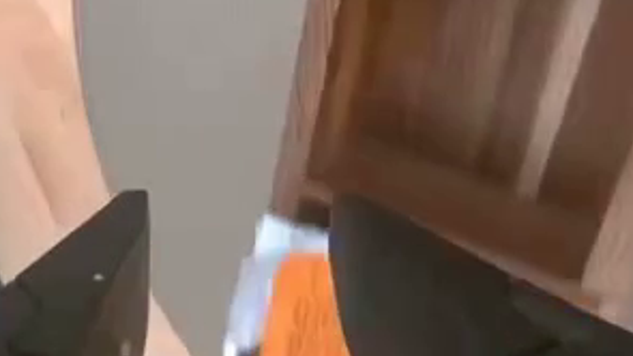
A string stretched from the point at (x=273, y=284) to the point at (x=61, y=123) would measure 153 millimetres.
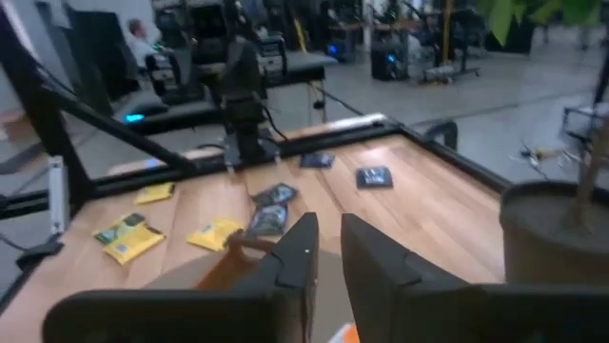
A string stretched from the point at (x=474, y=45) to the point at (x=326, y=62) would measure 5143 millimetres.
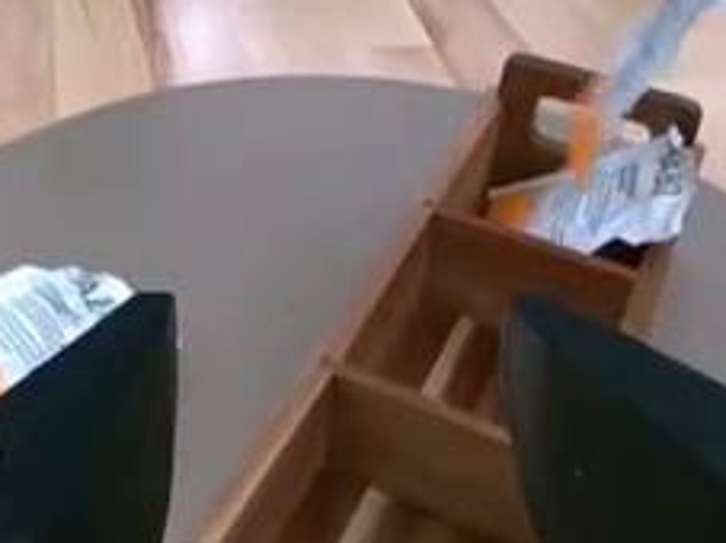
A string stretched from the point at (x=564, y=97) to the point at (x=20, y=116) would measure 229 millimetres.
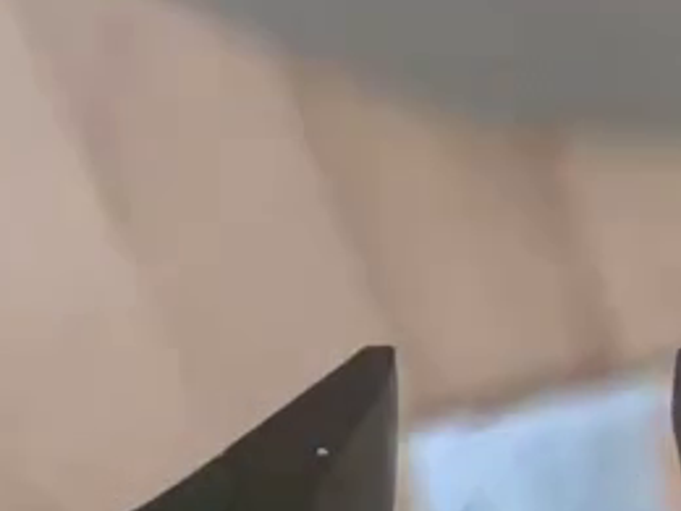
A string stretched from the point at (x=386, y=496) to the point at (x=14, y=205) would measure 128 millimetres.
